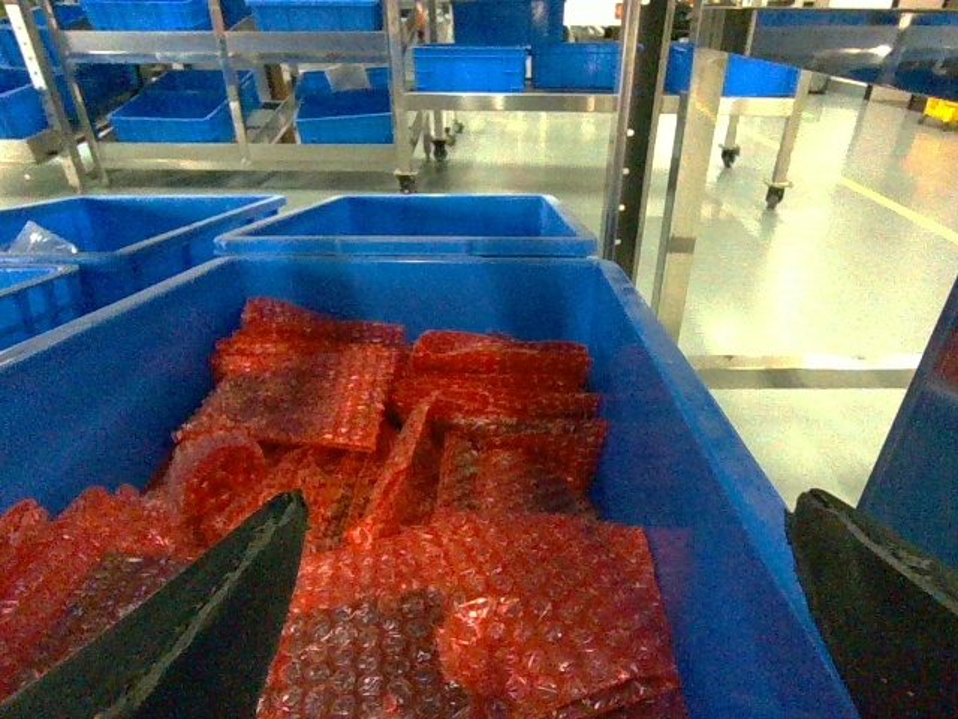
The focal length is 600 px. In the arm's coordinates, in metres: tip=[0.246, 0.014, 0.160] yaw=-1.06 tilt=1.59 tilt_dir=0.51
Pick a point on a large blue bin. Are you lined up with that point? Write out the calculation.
Large blue bin: at (108, 382)
Where the gripper would land if it went straight down: below the picture
Gap right in the picture ≈ -0.243 m
Gap up in the picture ≈ 0.230 m
Picture right, in the arm's axes = (cos(yaw), sin(yaw)) = (cos(-1.06), sin(-1.06)) = (0.489, -0.872)
Picture up, in the arm's axes = (-sin(yaw), cos(yaw)) = (0.872, 0.489)
Move = gap right × picture right + gap up × picture up = -0.243 × (0.489, -0.872) + 0.230 × (0.872, 0.489) = (0.082, 0.324) m
Target = tip + move = (0.246, 0.014) + (0.082, 0.324) = (0.328, 0.338) m
Length of the move = √(0.082² + 0.324²) = 0.334 m
Lined up (within 0.02 m)? 0.334 ≥ 0.02, so no
